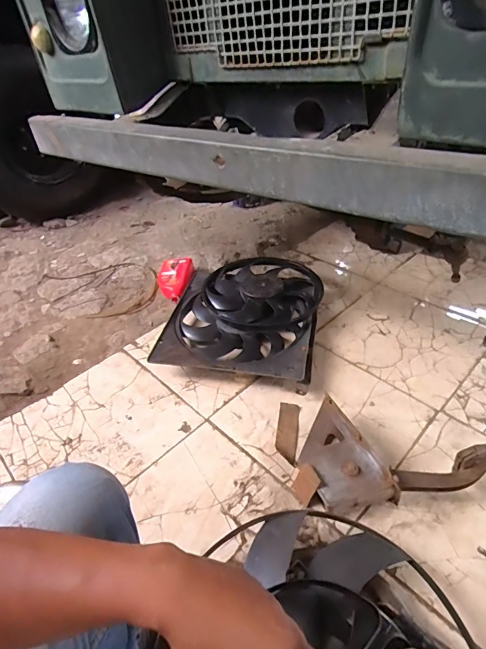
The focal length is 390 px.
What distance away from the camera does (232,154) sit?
2.601ft

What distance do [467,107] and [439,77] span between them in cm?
6.4

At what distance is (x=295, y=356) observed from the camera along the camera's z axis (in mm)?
1034

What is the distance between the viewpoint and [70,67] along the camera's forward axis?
104.2cm

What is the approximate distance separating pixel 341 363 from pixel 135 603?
891 mm

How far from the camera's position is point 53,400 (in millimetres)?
1010

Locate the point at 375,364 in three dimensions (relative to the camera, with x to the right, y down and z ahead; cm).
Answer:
(36.6, 10.9, 107.3)

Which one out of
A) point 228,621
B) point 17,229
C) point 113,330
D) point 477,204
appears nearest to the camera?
point 228,621

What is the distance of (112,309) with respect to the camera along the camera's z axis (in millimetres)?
1340

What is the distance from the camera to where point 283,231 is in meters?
1.671

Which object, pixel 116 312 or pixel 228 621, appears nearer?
pixel 228 621

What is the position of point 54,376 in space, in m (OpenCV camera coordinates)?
(-0.520, 0.143, 1.068)

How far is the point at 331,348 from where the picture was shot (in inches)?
44.10

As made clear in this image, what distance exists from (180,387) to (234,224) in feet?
3.079

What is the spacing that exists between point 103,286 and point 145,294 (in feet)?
0.576

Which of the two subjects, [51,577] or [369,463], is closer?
[51,577]

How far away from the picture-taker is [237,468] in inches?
33.64

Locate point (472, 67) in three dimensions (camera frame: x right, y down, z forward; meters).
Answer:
(0.331, -0.370, 0.561)

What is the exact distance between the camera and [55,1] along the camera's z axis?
3.043ft

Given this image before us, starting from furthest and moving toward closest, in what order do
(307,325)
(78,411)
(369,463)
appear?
(307,325) → (78,411) → (369,463)

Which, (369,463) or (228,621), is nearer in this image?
(228,621)

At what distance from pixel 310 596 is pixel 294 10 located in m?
1.072

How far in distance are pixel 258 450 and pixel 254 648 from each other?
24.83 inches
